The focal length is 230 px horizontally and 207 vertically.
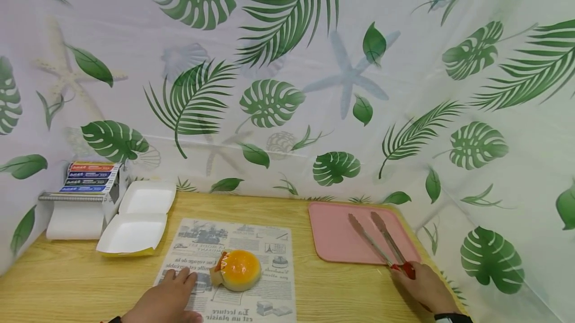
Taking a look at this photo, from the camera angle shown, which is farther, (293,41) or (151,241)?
(151,241)

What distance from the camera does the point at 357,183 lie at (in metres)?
0.74

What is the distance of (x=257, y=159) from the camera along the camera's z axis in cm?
64.7

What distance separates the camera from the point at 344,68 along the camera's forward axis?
1.645ft

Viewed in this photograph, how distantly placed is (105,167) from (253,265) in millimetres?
455

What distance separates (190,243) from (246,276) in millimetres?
174

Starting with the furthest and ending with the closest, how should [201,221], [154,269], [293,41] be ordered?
1. [201,221]
2. [154,269]
3. [293,41]

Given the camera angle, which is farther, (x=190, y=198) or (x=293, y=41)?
(x=190, y=198)

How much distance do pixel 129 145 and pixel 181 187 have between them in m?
0.19

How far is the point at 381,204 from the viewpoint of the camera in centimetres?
84.5

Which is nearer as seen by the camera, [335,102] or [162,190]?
[335,102]

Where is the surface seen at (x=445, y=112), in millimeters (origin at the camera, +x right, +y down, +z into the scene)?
(439, -144, 615)

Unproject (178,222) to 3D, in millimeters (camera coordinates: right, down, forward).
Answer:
(-272, 183, 622)

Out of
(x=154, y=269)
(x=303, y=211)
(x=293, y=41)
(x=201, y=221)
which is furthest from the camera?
(x=303, y=211)

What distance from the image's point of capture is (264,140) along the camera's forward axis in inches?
24.07

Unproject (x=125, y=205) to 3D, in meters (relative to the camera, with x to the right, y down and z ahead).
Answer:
(-0.399, 0.128, 0.602)

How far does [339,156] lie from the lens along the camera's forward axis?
65.5 centimetres

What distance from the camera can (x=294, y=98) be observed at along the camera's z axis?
543mm

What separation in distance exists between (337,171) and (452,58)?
0.39 meters

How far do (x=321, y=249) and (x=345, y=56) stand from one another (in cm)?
52.4

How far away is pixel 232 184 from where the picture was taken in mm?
697

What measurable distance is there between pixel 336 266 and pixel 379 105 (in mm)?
460

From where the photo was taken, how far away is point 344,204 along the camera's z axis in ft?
2.61
